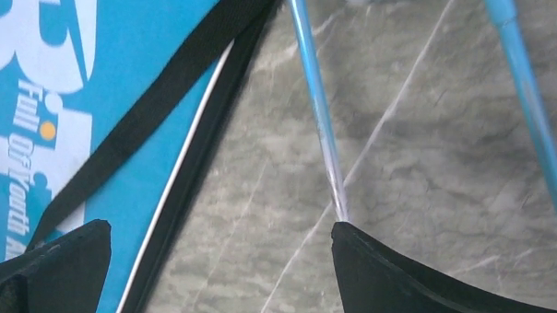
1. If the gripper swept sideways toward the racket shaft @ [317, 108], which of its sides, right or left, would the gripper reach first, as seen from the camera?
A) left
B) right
A)
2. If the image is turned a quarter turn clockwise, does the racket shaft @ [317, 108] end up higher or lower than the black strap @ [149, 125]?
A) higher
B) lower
B)
